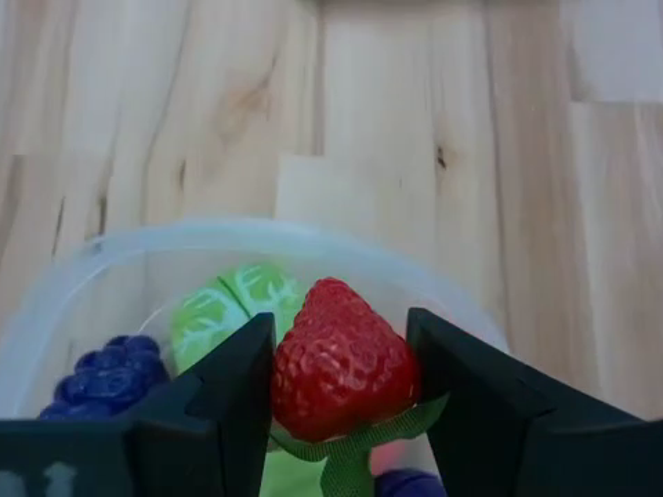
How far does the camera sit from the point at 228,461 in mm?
60

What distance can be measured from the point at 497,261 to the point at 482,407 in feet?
0.43

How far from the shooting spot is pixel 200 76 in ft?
0.71

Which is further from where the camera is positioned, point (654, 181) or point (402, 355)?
point (654, 181)

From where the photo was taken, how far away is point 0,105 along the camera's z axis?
0.21 metres

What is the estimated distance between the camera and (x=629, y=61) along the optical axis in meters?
0.22

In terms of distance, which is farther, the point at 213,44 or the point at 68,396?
the point at 213,44

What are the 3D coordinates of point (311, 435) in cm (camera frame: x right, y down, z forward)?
(-0.4, 3.5, 8.3)

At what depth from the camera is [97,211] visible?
7.84 inches

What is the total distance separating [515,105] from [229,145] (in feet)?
0.44

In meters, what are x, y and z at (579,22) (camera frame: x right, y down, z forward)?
(0.118, -0.108, 0.223)

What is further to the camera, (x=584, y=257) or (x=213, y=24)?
(x=213, y=24)

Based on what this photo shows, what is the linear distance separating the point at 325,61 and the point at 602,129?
0.13 metres

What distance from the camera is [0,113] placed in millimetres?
213

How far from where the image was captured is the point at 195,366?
0.07 meters

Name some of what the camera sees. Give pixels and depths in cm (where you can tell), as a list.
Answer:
- red toy strawberry (344, 372): 8.3 cm
- round clear container (214, 238)

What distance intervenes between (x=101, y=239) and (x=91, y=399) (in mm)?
82

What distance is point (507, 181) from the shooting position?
0.661 feet
